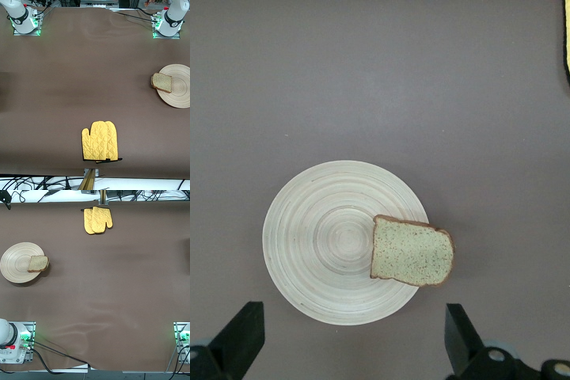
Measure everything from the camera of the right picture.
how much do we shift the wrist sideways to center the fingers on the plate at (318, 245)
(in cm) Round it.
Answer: 10 centimeters left, roughly.
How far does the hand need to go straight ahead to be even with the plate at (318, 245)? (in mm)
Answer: Roughly 399 millimeters ahead of the tips.
